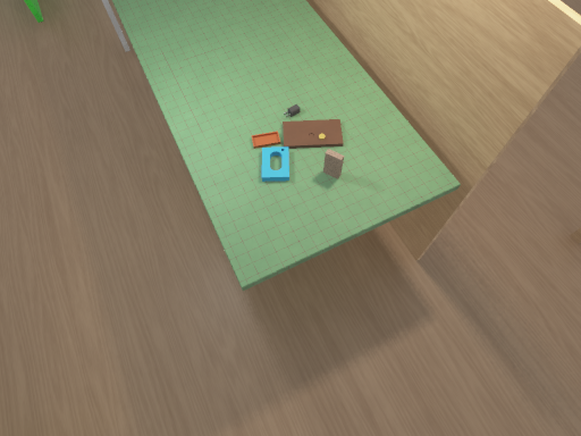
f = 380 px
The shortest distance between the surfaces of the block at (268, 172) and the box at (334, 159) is 10.1 cm.
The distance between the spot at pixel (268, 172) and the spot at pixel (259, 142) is 12.9 cm.
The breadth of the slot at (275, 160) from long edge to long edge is 3.6 cm.
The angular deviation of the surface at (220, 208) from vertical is 90°.
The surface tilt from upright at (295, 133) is 90°.
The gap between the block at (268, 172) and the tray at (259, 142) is 1.7 cm.
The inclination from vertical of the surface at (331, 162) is 1°.
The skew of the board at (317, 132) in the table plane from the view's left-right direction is 3°.
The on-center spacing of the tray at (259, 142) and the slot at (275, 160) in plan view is 9.7 cm.
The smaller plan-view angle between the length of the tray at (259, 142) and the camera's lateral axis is 12°.
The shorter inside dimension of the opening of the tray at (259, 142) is 3.7 cm.
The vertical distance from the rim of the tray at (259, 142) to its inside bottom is 0.8 cm.
